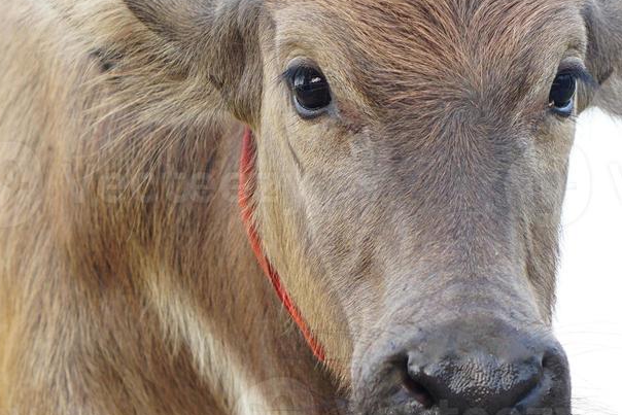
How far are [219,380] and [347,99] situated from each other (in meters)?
1.13

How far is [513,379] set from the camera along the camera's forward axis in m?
2.83

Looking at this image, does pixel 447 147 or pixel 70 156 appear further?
pixel 70 156

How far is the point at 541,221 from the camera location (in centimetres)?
347

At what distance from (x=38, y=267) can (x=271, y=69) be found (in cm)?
100

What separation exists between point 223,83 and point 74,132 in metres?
0.52

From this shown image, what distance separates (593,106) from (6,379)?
191 cm

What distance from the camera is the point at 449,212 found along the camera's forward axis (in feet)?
10.5

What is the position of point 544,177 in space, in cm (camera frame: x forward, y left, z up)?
(348, -55, 7)

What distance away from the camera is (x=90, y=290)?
4.20m

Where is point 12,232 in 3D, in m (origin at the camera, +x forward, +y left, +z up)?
(4.37, 0.88, -0.07)

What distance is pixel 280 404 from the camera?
13.4 feet

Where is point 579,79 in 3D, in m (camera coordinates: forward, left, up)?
(3.68, -0.67, 0.32)

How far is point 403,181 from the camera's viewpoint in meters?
3.30

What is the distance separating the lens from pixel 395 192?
331 centimetres

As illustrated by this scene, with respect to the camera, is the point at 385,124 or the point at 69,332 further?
the point at 69,332

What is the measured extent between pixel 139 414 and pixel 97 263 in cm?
46

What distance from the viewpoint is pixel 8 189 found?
445 centimetres

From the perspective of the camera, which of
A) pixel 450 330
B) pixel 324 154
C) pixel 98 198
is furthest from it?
pixel 98 198

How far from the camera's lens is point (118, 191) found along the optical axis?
4143 millimetres

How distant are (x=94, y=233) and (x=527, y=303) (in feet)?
5.02

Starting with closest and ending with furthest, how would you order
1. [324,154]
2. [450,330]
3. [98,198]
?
[450,330], [324,154], [98,198]
